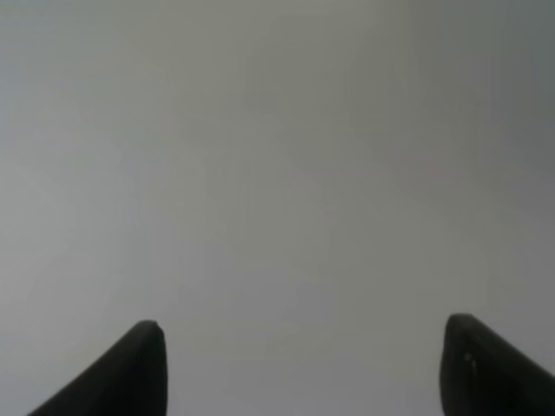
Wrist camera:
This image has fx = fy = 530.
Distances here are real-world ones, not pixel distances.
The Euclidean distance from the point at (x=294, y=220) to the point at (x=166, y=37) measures 97mm.
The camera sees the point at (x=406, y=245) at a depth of 244mm.
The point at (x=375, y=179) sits 237mm from the camera.
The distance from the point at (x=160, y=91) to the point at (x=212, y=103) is 23mm.
